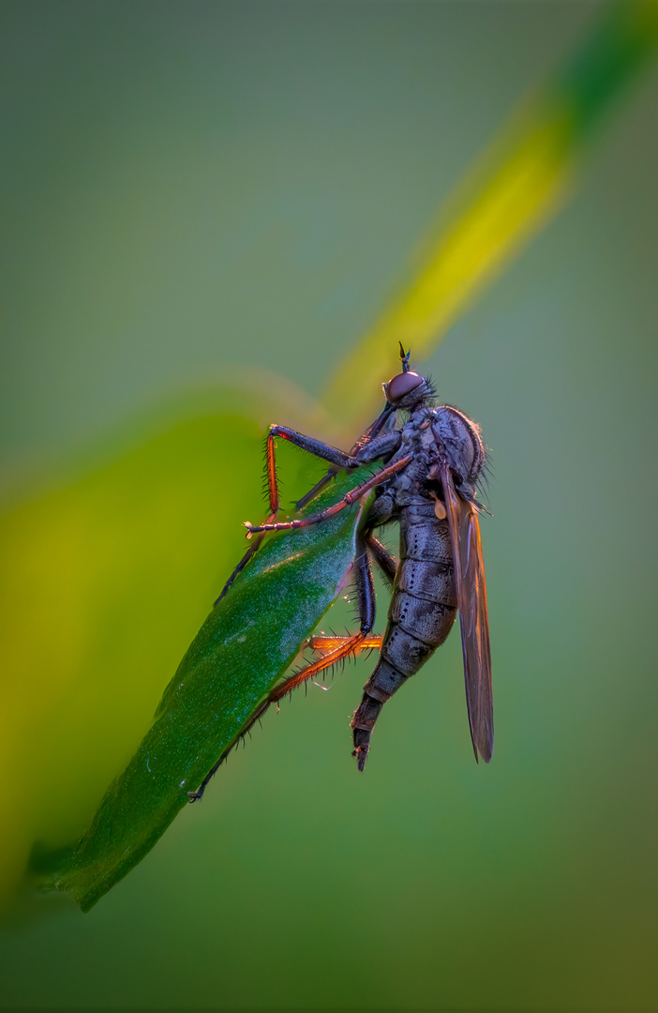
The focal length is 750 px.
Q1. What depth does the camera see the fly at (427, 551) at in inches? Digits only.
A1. 0.8

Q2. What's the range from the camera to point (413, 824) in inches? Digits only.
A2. 1.0

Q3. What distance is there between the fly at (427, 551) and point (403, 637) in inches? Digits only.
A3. 0.1

